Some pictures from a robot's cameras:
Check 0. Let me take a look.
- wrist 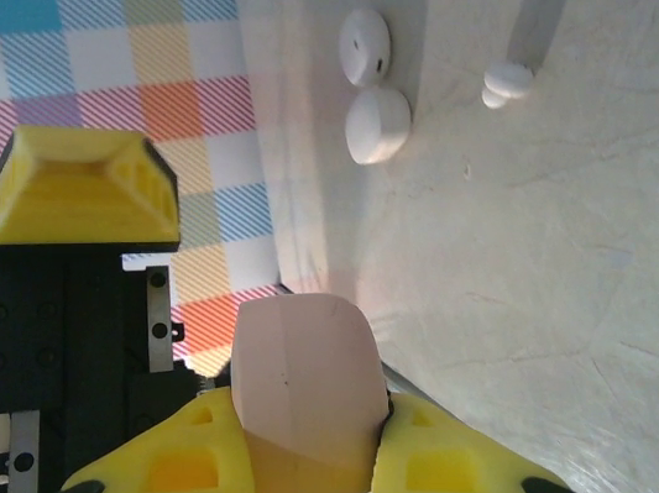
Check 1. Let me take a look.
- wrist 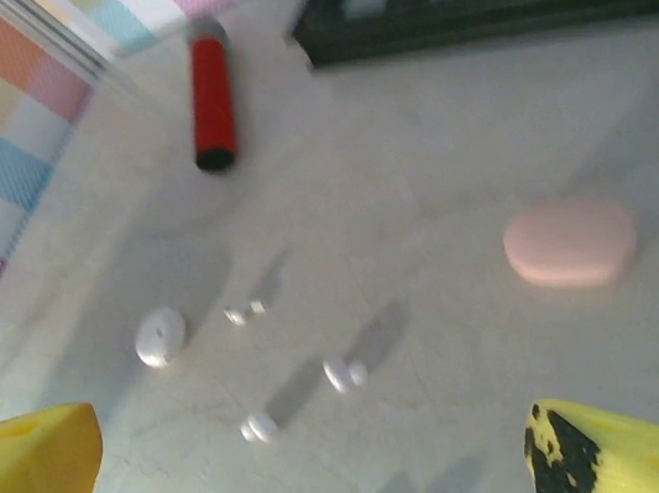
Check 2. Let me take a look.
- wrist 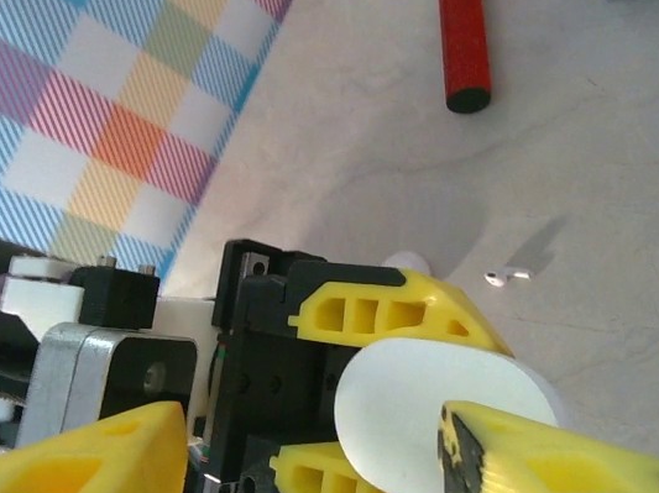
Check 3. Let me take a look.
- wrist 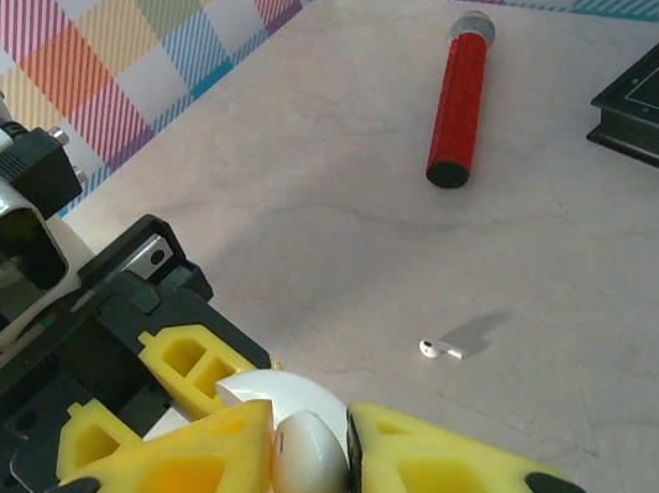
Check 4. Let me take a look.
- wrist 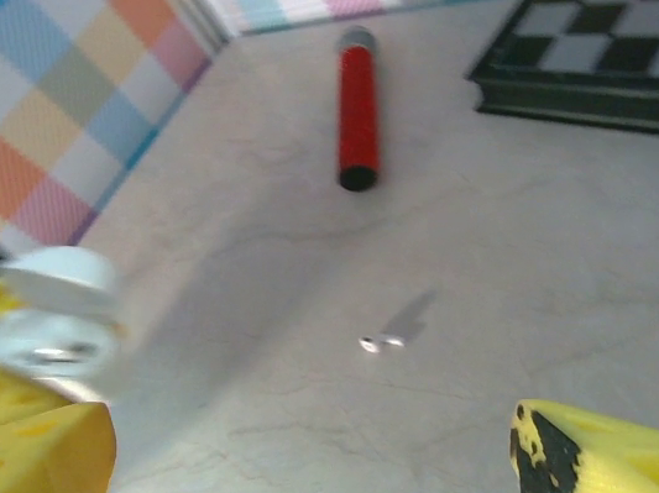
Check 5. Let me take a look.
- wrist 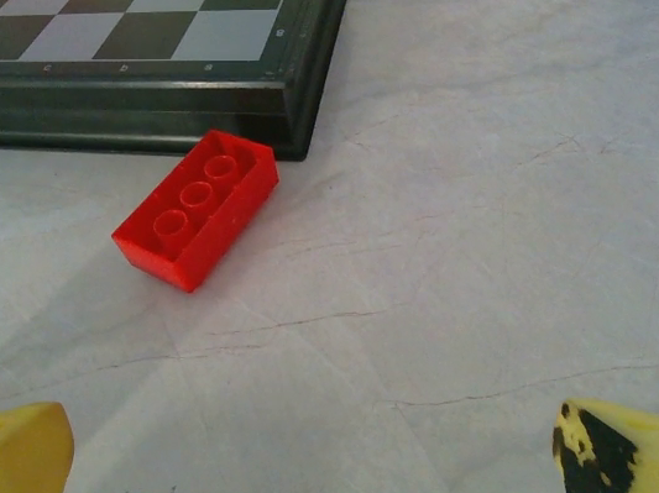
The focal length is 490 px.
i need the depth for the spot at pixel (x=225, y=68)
20.0 cm.
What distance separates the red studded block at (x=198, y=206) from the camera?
17.6 cm.
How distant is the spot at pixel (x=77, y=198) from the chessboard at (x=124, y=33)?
8.2 cm.
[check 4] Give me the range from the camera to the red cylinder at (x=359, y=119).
48.9 cm.
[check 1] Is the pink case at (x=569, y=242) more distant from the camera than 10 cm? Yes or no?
Yes.
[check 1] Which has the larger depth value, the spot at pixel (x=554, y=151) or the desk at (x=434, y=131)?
The desk at (x=434, y=131).
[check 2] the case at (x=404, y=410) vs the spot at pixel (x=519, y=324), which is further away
The spot at pixel (x=519, y=324).
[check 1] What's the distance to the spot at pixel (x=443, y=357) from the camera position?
28.0 cm.
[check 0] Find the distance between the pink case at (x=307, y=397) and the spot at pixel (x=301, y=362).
0.6 cm.
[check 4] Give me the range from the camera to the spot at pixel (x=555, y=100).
40.3 cm.
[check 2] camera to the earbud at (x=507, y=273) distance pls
37.5 cm.
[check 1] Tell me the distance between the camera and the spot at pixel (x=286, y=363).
33.6 cm.
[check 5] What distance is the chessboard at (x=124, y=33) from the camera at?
22.5 cm.
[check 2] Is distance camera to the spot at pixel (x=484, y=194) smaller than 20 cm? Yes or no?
No.
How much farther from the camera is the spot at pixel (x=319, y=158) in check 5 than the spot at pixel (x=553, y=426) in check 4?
14.4 cm.
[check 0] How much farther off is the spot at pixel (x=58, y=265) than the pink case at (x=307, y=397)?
8.4 cm.
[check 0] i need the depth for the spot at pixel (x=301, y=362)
8.3 cm.
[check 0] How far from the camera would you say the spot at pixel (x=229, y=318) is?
80.9 cm.
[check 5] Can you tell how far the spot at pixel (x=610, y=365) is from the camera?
15.8 cm.
